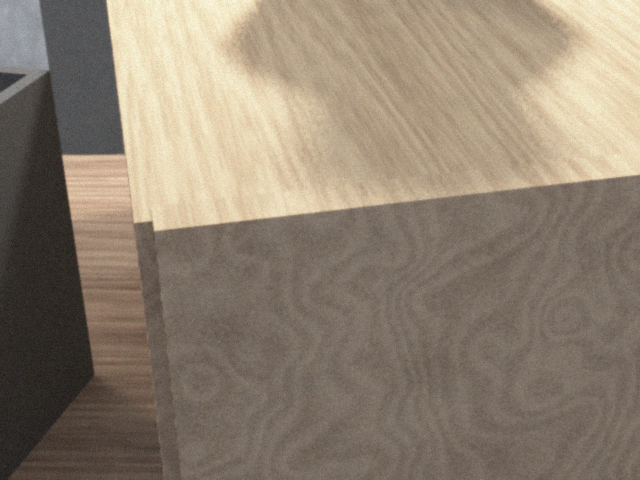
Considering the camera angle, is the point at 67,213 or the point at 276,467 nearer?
the point at 276,467

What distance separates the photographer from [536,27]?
12.36 inches

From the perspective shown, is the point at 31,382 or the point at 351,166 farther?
the point at 31,382

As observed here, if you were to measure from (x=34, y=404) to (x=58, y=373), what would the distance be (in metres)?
0.024

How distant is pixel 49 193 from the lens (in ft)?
1.789

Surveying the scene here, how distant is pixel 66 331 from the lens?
57.7 cm

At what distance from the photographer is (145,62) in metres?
0.299

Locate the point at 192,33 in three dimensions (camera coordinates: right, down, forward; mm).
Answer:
(-35, -57, 318)

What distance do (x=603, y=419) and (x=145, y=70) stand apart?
14.0cm

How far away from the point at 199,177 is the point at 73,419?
0.372 metres

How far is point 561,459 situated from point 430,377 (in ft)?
0.137

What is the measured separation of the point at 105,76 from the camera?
317.4cm

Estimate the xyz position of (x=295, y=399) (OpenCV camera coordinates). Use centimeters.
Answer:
(-0.5, 3.3, 23.9)

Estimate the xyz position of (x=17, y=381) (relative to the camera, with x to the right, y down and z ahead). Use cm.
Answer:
(-14.1, 6.6, 53.8)

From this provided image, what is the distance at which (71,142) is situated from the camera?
277.7cm

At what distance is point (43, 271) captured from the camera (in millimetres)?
549

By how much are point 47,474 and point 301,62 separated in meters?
0.317

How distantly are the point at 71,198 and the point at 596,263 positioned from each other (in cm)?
61.0

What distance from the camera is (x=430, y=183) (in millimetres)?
229

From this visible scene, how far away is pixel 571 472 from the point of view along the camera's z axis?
264mm
